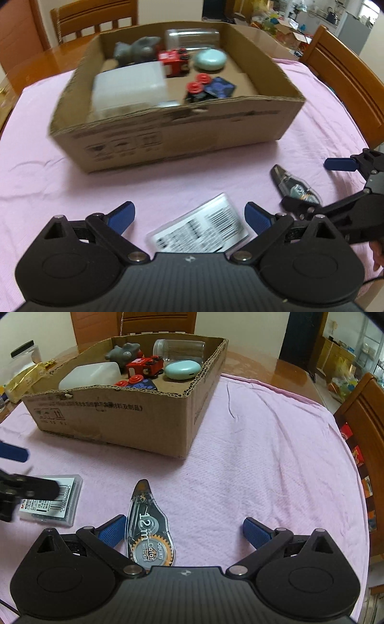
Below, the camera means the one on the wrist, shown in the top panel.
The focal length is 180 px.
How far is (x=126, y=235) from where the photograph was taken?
152 millimetres

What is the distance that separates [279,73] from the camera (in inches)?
7.07

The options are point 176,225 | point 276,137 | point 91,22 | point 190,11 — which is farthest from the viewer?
point 190,11

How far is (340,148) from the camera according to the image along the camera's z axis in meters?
0.220

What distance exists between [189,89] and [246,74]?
0.125m

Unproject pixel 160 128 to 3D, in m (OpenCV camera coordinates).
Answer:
(-0.024, -0.027, 0.144)

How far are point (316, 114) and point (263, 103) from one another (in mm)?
196

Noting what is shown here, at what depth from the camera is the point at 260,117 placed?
0.522 ft

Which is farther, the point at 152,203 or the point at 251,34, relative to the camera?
the point at 251,34

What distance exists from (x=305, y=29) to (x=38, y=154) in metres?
5.062

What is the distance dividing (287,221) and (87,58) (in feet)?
0.952

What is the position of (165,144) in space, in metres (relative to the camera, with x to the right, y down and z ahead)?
(-0.023, -0.016, 0.164)

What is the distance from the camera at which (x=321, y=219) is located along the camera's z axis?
7.7 centimetres

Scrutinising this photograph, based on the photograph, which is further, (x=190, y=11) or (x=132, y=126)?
(x=190, y=11)

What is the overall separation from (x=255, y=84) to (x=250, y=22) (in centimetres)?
365.4

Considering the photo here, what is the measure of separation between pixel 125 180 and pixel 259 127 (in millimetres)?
150

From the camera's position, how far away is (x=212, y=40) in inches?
10.29

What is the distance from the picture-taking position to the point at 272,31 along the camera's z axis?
7.531ft

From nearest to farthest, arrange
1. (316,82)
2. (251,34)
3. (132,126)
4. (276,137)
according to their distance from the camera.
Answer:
(132,126), (276,137), (316,82), (251,34)

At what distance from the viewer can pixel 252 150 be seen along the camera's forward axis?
20.8cm

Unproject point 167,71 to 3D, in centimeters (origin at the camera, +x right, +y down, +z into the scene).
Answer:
(-3.3, -12.9, 23.3)

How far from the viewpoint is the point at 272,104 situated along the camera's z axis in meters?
0.145
